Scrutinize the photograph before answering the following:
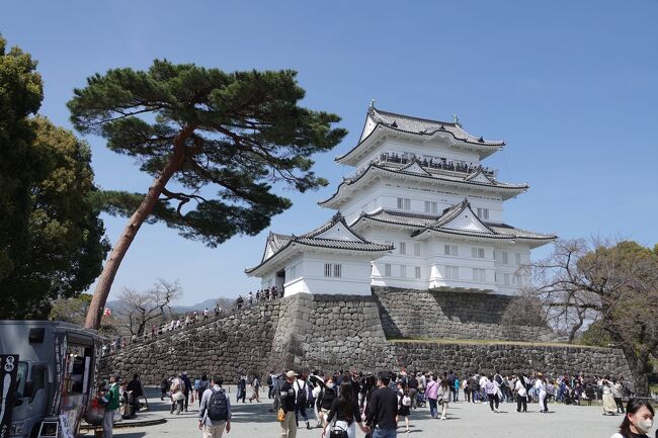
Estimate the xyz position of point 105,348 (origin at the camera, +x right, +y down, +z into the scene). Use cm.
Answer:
(-1186, 689, 2811)

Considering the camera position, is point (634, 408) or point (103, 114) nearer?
point (634, 408)

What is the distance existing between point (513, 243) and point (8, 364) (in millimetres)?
36453

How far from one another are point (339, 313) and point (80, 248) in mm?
13660

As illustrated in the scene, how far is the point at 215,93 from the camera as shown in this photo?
16609 mm

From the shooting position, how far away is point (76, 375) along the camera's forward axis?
37.5 ft

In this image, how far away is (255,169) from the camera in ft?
68.5

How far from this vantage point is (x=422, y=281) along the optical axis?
36.7 m

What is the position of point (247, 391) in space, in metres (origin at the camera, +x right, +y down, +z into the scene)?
(-4.07, 8.65, 26.44)

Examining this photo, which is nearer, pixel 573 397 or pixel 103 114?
pixel 103 114

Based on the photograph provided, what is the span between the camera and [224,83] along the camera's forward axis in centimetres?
1717

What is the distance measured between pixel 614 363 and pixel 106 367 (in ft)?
102

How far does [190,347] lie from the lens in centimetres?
2802

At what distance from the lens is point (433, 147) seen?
4316 centimetres

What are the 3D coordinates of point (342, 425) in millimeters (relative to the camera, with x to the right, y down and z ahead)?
(209, 3154, 8078)

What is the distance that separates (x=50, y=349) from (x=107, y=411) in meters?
3.74

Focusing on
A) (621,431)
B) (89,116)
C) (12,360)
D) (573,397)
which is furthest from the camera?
(573,397)

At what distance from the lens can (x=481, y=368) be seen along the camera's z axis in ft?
103

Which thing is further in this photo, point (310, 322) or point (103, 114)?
point (310, 322)

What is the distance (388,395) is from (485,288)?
3062cm

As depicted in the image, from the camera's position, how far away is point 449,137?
42875 mm

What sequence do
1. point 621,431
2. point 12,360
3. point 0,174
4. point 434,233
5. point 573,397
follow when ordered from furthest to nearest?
point 434,233
point 573,397
point 0,174
point 12,360
point 621,431

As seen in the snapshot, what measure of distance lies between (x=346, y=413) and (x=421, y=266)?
97.2 feet
